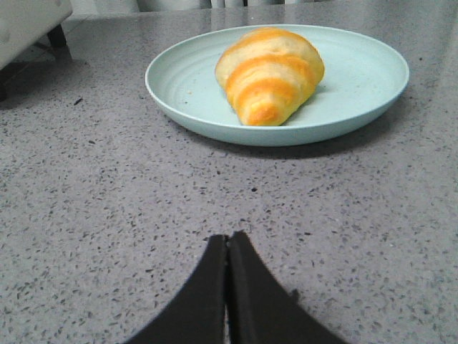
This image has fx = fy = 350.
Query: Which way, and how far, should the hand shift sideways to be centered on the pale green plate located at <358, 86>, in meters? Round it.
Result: Right 0.10 meters.
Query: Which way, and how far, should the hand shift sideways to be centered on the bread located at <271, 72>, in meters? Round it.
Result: Right 0.03 meters.
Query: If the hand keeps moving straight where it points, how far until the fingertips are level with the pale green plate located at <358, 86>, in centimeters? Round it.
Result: 19 centimeters.
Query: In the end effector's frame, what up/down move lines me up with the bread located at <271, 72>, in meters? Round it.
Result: Up 0.05 meters.
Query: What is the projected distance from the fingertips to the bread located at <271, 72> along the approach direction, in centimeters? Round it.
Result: 15 centimeters.
